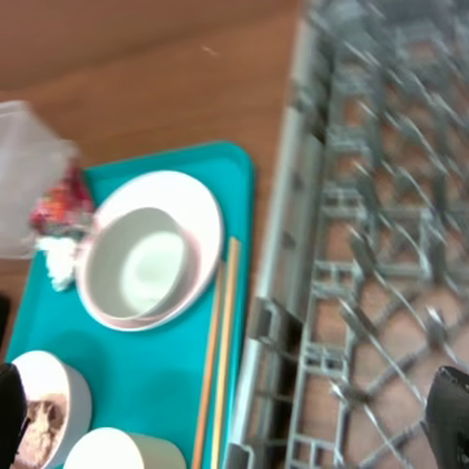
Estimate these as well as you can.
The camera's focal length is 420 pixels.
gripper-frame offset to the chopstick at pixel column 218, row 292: left 0.8 cm, then down 15.8 cm, then forward 28.7 cm
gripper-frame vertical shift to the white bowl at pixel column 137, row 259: down 15.7 cm
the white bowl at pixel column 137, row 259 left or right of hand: left
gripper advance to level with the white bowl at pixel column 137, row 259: 35.3 cm
